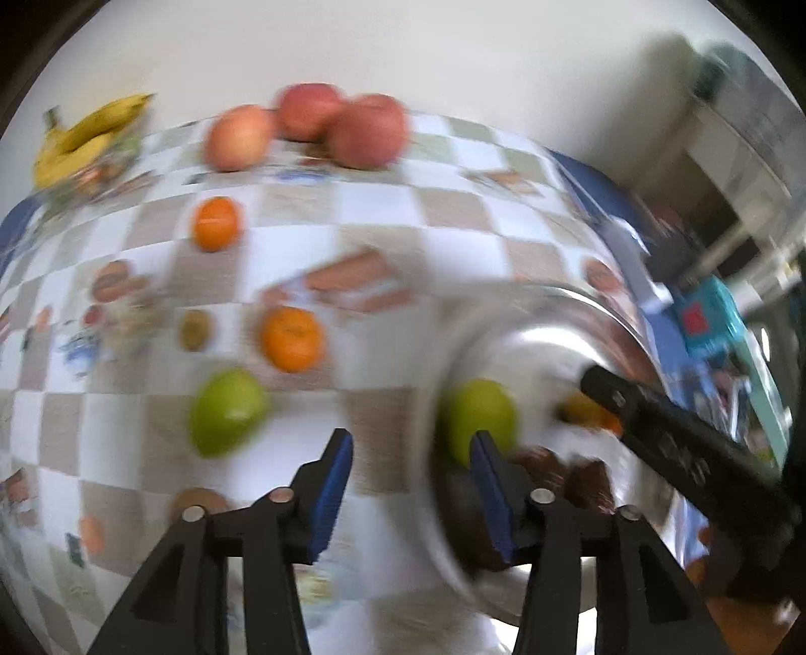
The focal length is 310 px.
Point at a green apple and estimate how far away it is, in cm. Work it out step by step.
Location: (479, 416)
Edge pixels: (444, 431), (516, 408)
Span in the image = √((516 - 444)² + (431 - 408)²) = 76 px
Actual span ≈ 4.1 cm
Distance from the camera = focal length × actual span / span in the image = 310 × 4.1 / 76 = 16.7 cm
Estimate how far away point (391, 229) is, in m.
0.223
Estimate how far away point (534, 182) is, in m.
0.321
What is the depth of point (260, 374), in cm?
17.0
